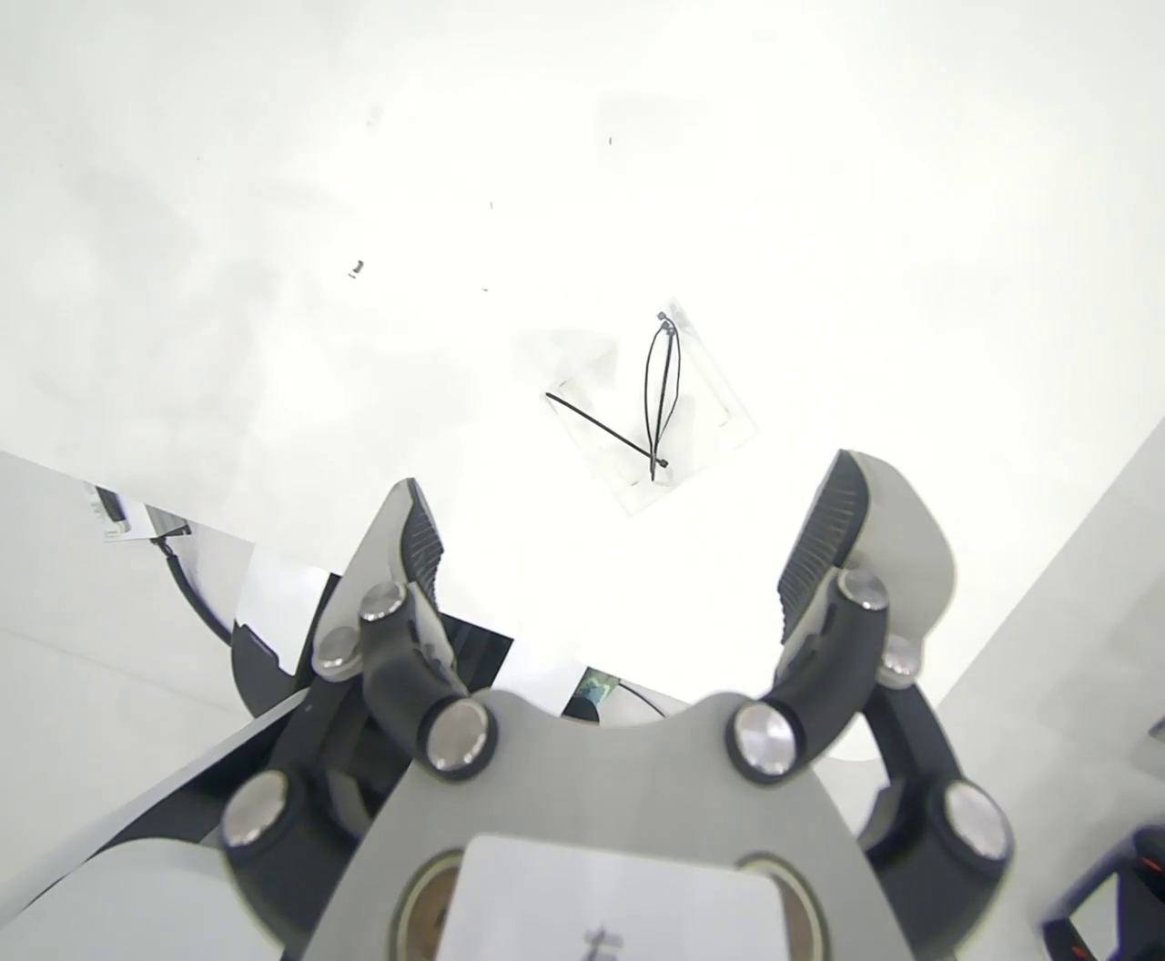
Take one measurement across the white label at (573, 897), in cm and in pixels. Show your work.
Actual span ≈ 3.4 cm
Opposite edges: (453, 897), (780, 897)
Apparent span = 780 - 453 = 327 px
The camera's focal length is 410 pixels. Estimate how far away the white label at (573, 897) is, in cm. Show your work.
Depth = focal length * actual span / apparent span = 410 * 3.4 / 327 = 4.3 cm
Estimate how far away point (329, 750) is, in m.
0.071
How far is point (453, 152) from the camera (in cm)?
23.1
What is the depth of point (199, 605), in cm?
102.1
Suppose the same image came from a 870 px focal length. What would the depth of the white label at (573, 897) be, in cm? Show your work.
Depth = focal length * actual span / apparent span = 870 * 3.4 / 327 = 9.0 cm
